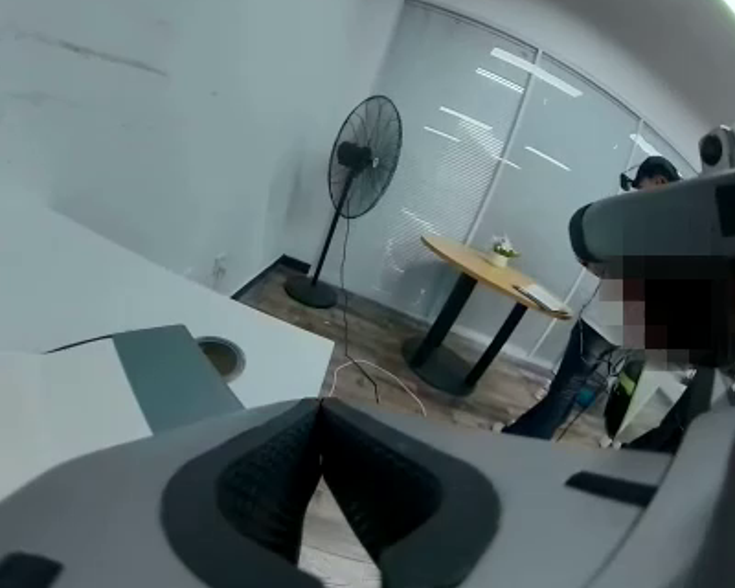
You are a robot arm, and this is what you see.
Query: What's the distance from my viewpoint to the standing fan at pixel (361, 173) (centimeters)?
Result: Approximately 170.8 cm.
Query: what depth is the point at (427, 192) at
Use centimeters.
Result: The depth is 208.8 cm.
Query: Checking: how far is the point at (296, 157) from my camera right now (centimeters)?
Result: The point at (296, 157) sits about 164.7 cm away.
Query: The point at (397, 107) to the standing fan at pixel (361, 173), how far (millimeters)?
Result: About 684 mm, straight-line.
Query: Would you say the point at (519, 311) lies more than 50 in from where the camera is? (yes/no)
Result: yes
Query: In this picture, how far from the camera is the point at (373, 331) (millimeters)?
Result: About 2030 mm from the camera.
